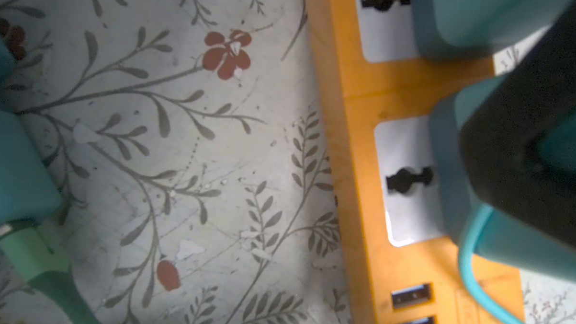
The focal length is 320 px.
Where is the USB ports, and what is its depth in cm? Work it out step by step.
Location: (412, 294)
Opposite edges: (392, 301), (433, 290)
Size in the image = sqrt((433 - 392)**2 + (301 - 290)**2) = 42 px
True size ~ 1.3 cm
Distance = focal length * true size / size in the image = 320 * 1.3 / 42 = 9.9 cm
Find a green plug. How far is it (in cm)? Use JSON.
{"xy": [34, 249], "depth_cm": 9.6}
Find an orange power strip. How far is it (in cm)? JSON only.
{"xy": [361, 100], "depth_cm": 9.0}
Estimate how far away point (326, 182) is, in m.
0.125
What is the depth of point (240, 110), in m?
0.120
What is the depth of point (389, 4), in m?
0.091
